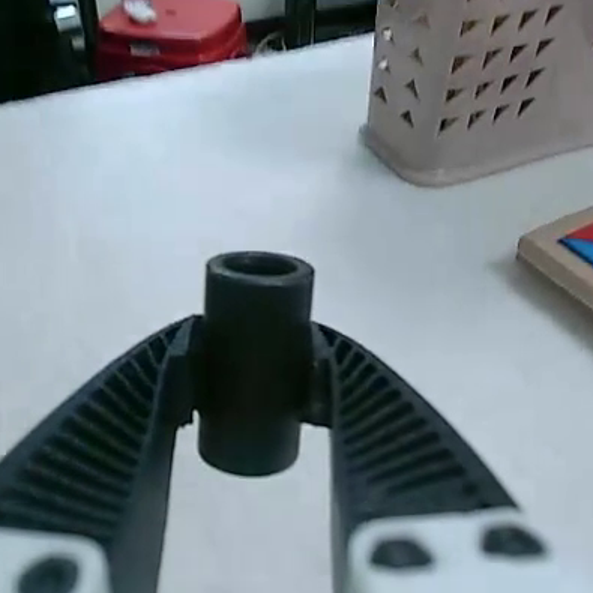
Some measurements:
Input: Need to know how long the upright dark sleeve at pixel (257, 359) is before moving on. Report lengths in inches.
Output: 1.6 inches
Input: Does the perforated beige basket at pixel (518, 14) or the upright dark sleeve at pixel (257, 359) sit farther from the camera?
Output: the perforated beige basket
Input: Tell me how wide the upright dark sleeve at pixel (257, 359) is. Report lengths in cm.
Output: 2.1 centimetres
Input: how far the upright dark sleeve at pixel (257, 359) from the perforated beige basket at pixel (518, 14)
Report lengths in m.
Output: 0.243 metres
